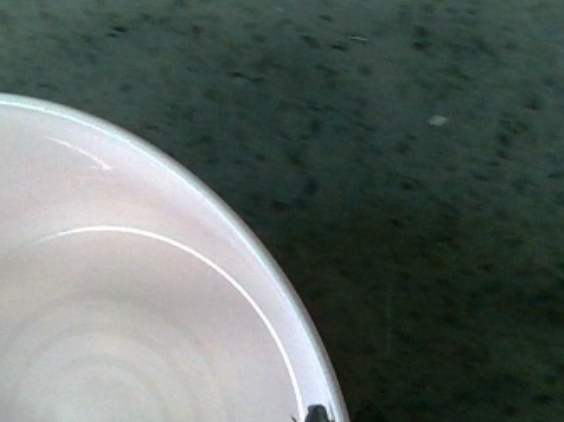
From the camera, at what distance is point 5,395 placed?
13.5cm

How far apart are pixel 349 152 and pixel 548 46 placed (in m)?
0.04

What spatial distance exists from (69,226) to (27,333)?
0.02 meters

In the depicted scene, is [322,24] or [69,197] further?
[322,24]

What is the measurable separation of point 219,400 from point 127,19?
0.09 m

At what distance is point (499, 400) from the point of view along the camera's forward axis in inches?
5.03

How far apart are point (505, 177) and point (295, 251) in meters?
0.04

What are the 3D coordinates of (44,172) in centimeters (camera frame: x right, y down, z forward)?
(-4.1, -0.6, 11.6)

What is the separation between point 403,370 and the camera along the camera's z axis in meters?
0.13

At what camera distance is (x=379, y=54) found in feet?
0.47

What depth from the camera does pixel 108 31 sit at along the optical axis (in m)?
0.16

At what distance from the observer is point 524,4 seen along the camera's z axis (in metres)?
0.14

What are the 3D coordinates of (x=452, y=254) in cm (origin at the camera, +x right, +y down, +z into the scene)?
(3.4, 0.9, 13.4)

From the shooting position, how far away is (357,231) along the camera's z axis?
13.8 cm

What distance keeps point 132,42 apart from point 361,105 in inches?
2.16

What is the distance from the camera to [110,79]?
15.6cm

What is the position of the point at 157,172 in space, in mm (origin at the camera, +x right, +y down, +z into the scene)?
(-17, -5, 92)

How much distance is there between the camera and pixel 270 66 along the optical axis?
149 millimetres

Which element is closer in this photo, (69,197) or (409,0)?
(69,197)
